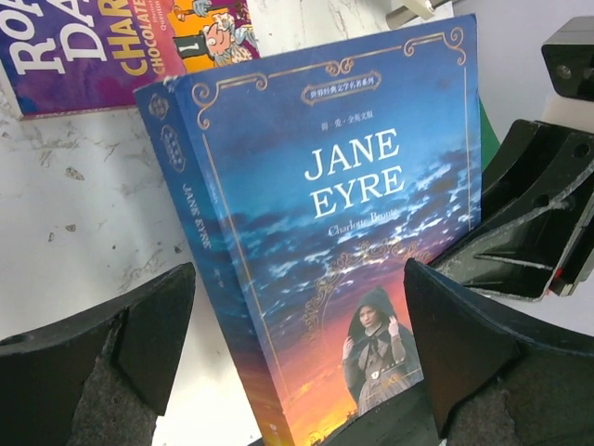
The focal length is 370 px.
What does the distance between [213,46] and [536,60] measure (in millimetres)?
754

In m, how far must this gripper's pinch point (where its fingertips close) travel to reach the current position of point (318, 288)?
0.037

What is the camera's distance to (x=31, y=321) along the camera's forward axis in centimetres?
20.1

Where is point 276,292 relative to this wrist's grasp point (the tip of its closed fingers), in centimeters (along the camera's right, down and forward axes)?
(-1.1, 1.3, 2.2)

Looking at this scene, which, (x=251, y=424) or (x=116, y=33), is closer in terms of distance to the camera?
(x=116, y=33)

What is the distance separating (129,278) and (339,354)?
146 millimetres

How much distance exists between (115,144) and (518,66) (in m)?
0.844

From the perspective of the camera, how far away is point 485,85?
2.697 ft

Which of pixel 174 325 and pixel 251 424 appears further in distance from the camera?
pixel 251 424

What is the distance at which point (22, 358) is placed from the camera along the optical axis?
0.194ft

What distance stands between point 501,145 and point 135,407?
245 mm

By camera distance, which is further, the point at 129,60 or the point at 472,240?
the point at 129,60

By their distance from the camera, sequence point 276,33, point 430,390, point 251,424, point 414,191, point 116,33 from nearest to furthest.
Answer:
point 430,390 → point 414,191 → point 116,33 → point 251,424 → point 276,33

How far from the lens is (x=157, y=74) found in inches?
9.99

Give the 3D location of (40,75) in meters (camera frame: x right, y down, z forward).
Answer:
(-0.148, -0.084, 0.203)

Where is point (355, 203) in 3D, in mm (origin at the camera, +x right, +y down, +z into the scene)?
(26, -10, 178)

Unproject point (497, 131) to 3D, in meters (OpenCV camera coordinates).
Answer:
(0.439, -0.209, 0.814)

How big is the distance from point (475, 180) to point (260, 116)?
0.128 m

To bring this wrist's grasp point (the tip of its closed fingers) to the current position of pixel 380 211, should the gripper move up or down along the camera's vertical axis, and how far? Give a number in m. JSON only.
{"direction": "up", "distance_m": 0.025}

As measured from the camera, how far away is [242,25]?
312 mm

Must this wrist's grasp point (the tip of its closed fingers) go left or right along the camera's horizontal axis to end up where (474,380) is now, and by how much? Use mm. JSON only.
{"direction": "right", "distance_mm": 43}

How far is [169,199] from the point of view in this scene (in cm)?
26.7

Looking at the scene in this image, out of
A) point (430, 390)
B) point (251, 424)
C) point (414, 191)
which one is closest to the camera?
point (430, 390)

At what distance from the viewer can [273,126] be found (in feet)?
0.487

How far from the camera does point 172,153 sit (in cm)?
14.6

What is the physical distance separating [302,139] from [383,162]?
46 mm

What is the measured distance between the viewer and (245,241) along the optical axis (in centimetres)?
15.7
